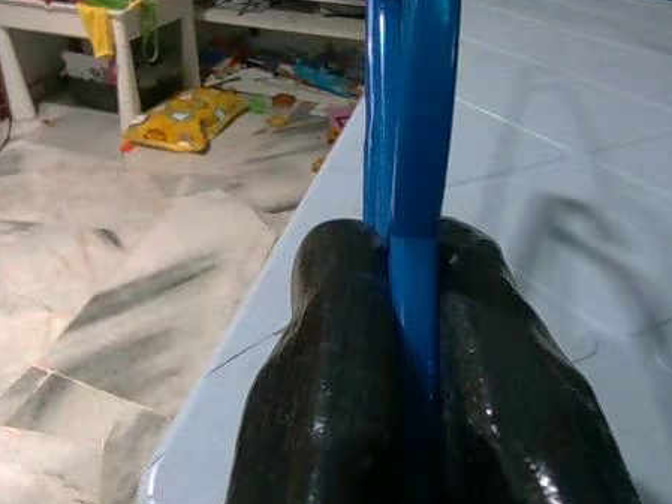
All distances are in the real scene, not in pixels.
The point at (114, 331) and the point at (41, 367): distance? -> 5.3 inches
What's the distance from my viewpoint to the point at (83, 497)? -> 35.3 inches
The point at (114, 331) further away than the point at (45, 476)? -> yes
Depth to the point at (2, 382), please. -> 41.4 inches
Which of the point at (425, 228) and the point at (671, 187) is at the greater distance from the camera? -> the point at (671, 187)
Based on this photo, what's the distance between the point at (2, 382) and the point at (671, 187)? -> 42.6 inches
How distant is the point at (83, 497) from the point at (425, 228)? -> 38.1 inches
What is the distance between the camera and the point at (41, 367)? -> 42.6 inches
